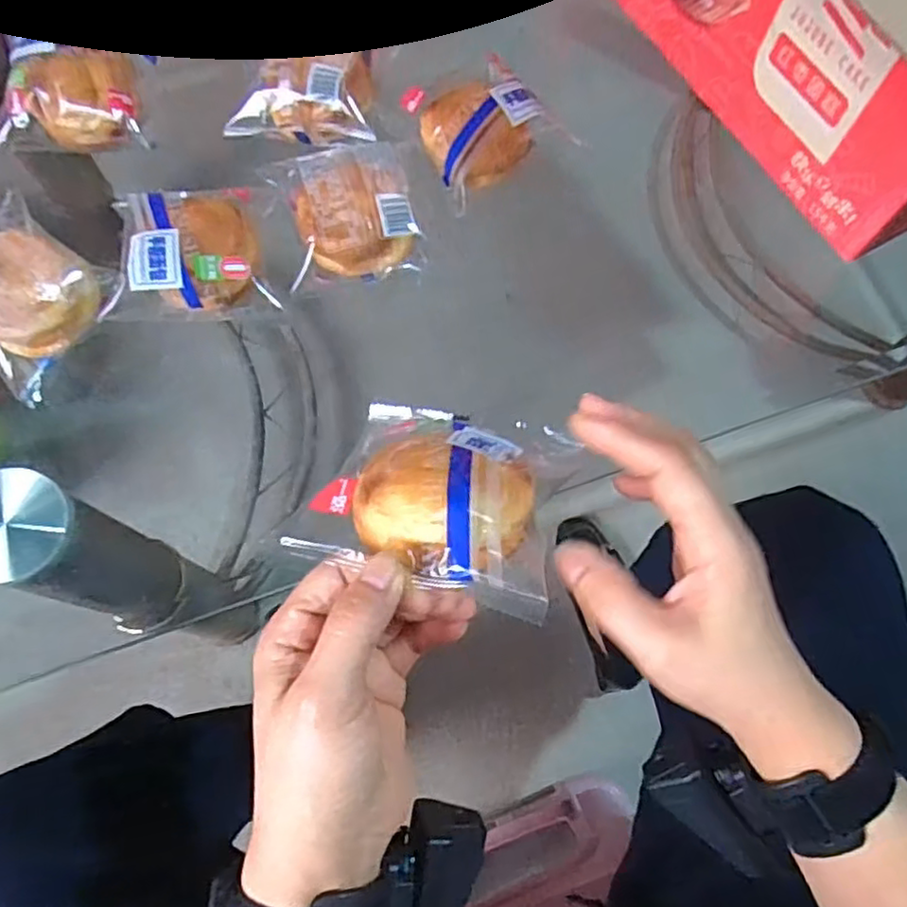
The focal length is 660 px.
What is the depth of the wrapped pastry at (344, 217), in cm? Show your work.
Edge pixels: (291, 284), (424, 254)
True span ≈ 9.5 cm
Span in pixels = √((424 - 291)² + (284 - 254)²) = 136 px
Distance = focal length × true span / span in pixels = 660 × 9.5 / 136 = 46.1 cm
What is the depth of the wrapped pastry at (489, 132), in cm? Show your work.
Edge pixels: (427, 157), (536, 94)
True span ≈ 9.2 cm
Span in pixels = √((536 - 427)² + (157 - 94)²) = 126 px
Distance = focal length × true span / span in pixels = 660 × 9.2 / 126 = 48.2 cm
